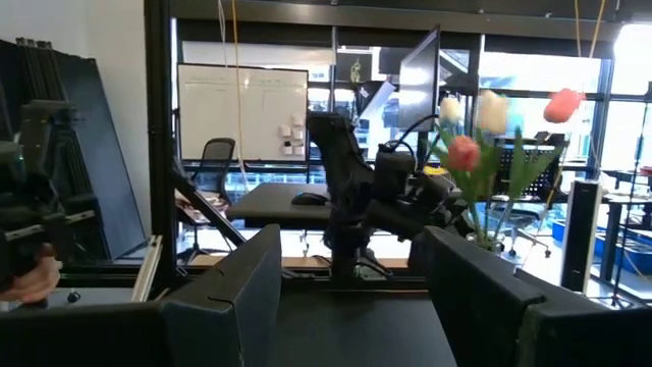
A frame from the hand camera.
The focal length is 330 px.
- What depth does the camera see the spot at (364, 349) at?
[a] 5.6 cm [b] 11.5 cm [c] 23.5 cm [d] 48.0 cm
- d
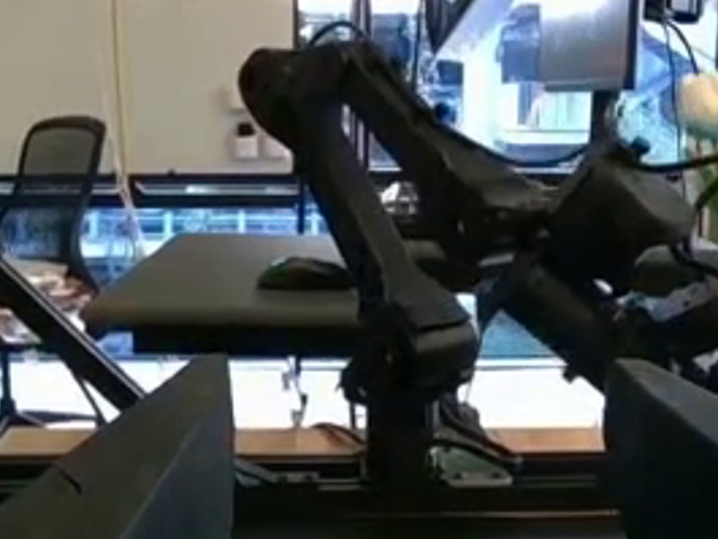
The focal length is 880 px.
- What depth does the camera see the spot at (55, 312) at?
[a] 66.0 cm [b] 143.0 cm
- a
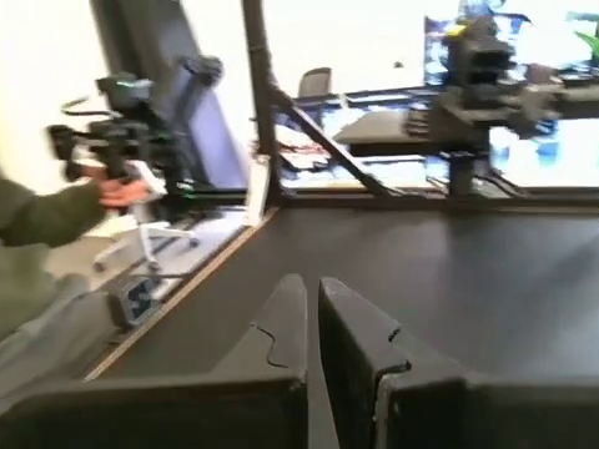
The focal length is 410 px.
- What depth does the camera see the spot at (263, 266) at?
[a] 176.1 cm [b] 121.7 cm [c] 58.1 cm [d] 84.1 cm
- c
